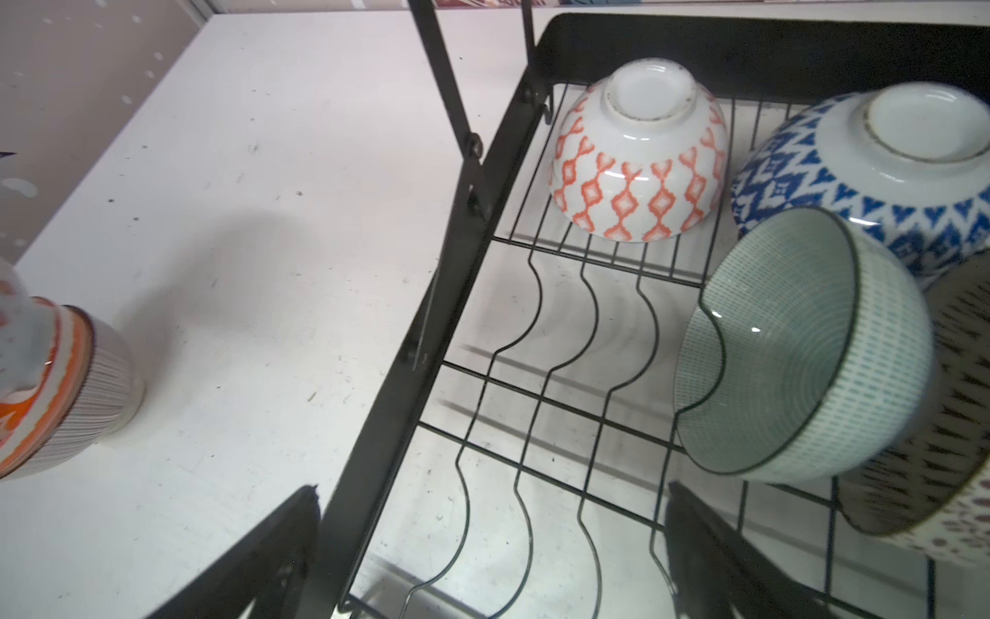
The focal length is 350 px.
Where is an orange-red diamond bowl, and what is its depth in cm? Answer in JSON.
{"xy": [637, 160], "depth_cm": 19.5}
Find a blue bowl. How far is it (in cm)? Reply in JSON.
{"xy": [868, 172], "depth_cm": 16.4}
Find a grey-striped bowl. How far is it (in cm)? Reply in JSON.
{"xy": [102, 375], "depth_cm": 24.0}
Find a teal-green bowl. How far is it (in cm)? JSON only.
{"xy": [793, 348], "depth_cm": 16.2}
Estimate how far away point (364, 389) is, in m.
0.253
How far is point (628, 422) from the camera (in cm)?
21.0
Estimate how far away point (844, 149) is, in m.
0.169
